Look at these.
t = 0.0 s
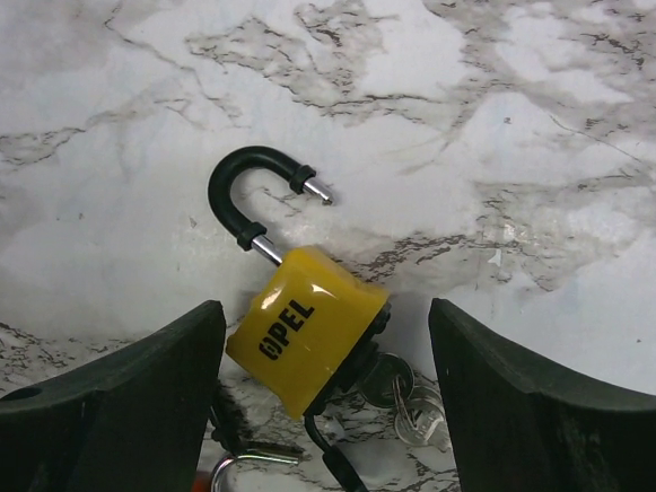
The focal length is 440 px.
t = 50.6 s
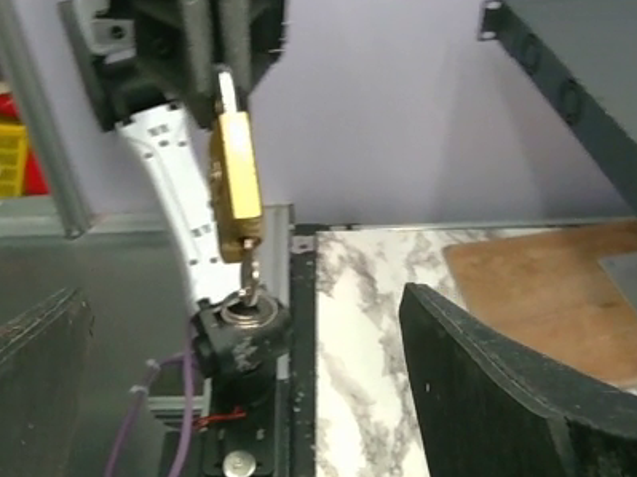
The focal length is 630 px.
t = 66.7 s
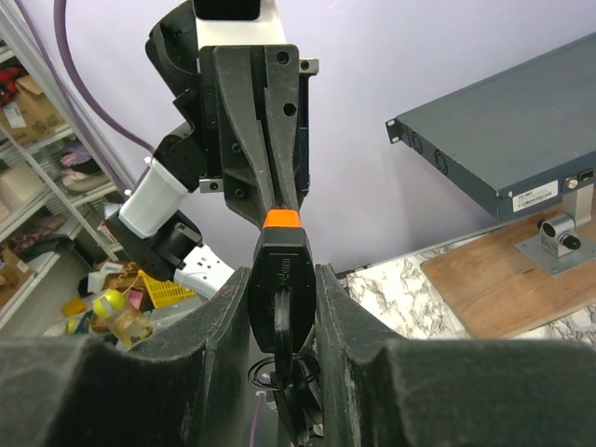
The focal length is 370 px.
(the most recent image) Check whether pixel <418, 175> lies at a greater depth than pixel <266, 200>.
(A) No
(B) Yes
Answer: B
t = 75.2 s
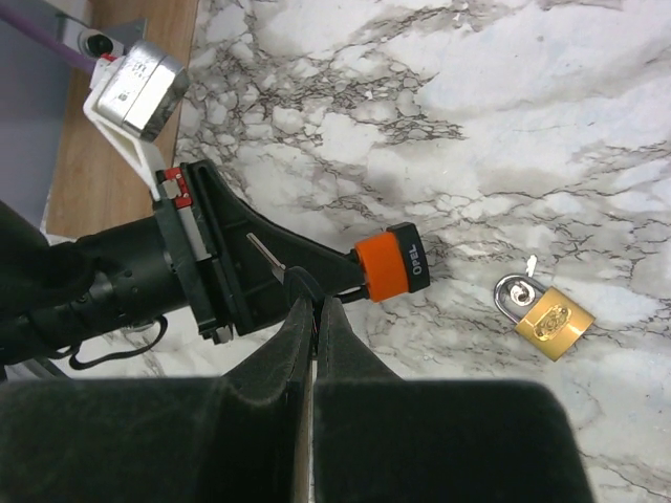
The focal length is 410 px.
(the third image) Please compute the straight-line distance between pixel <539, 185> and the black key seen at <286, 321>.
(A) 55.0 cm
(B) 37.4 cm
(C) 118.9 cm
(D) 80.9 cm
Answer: B
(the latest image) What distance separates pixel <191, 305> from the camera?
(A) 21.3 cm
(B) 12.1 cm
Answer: A
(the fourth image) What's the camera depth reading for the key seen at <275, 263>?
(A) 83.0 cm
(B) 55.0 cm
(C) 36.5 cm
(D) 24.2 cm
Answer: D
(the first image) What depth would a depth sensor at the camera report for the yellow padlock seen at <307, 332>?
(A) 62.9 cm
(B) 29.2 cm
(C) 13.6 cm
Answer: C
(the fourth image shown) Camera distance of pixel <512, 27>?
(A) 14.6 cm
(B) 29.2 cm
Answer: B
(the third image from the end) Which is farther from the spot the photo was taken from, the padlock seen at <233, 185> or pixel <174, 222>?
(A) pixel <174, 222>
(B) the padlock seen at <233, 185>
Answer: A
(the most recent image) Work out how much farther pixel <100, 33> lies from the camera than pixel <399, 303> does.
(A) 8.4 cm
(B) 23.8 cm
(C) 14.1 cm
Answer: C
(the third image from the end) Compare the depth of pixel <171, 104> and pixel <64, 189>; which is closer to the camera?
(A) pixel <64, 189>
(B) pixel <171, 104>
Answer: B
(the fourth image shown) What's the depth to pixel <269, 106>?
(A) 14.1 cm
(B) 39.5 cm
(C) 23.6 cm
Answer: B
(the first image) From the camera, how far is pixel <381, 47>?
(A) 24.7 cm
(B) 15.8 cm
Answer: B
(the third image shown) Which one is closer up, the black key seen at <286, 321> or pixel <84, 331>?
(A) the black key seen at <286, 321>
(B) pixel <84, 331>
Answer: A
